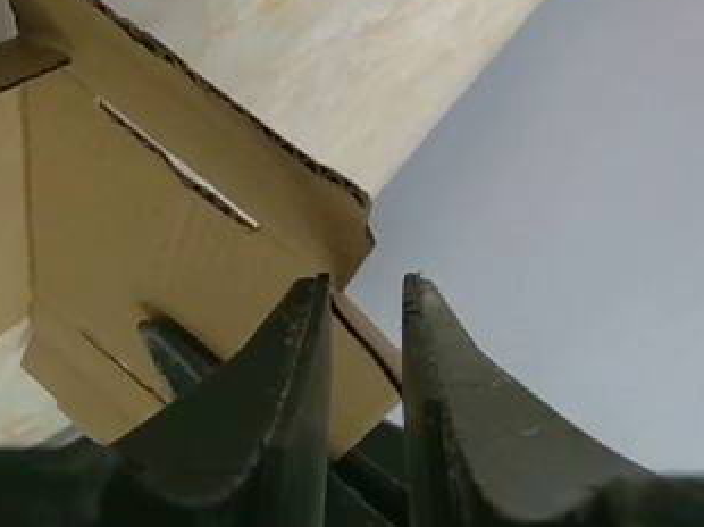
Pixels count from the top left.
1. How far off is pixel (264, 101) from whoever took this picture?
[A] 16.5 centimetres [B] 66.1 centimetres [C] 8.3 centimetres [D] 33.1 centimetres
[D]
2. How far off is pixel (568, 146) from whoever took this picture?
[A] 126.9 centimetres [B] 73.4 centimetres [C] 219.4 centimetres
[B]
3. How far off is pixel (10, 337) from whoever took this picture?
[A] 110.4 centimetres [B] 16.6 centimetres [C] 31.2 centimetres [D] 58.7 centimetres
[C]
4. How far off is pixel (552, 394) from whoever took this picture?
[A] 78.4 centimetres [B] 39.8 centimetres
[A]
